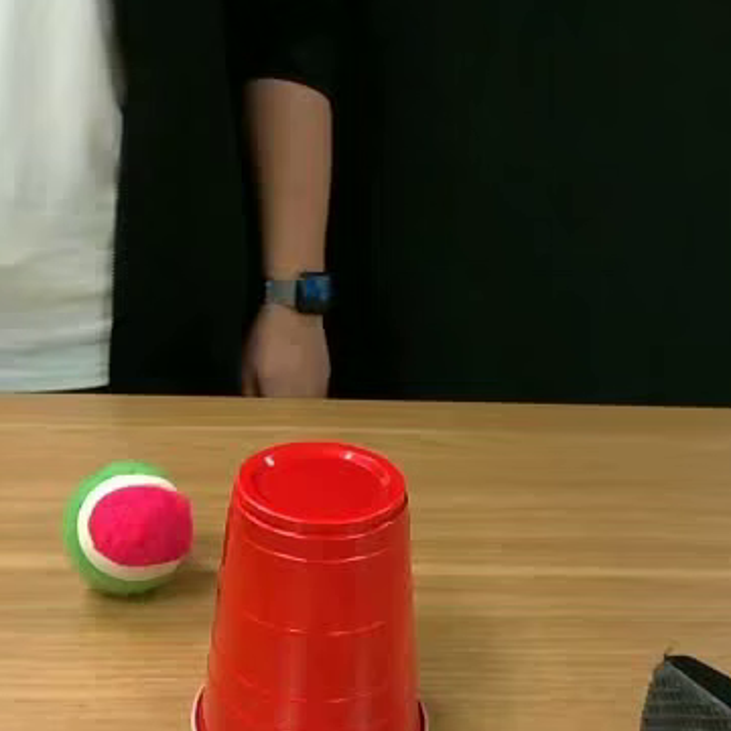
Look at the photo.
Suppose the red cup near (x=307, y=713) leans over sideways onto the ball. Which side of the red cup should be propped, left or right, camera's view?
left
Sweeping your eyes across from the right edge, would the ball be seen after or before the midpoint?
after
